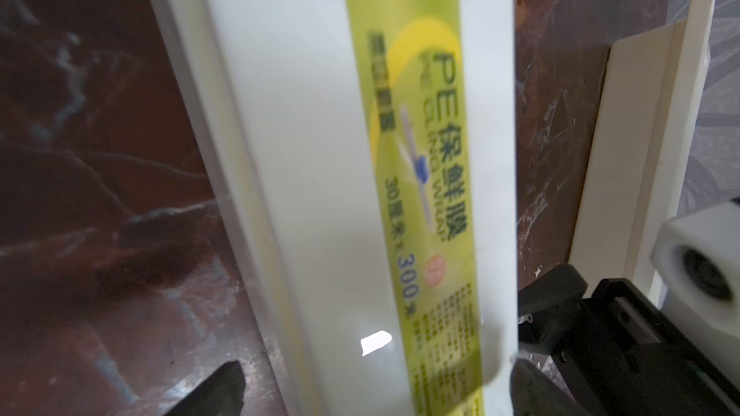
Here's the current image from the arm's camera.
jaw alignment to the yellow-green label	1 centimetre right, then 10 centimetres up
